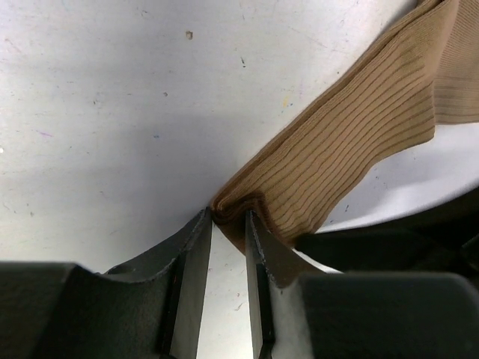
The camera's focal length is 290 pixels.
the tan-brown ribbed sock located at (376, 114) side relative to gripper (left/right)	Right.
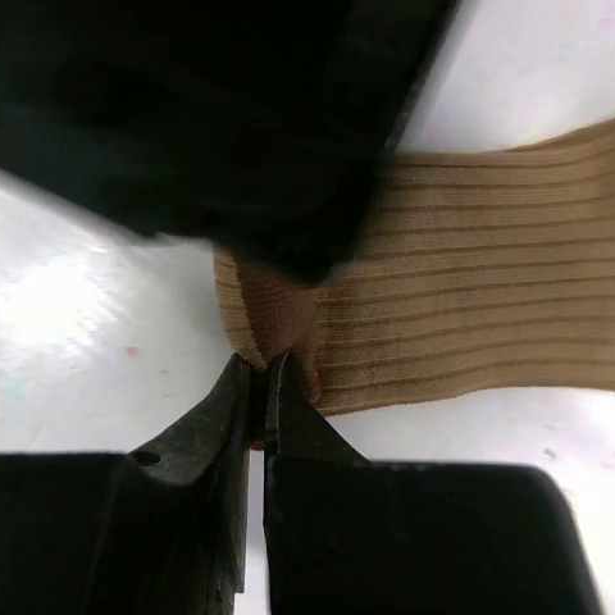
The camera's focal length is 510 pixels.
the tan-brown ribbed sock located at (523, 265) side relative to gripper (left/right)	Right.
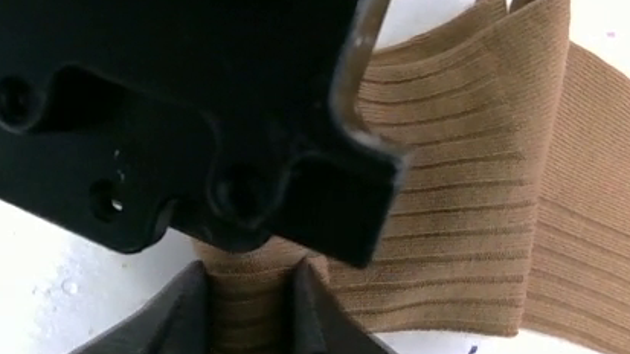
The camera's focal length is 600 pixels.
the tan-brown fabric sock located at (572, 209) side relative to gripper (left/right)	Right.
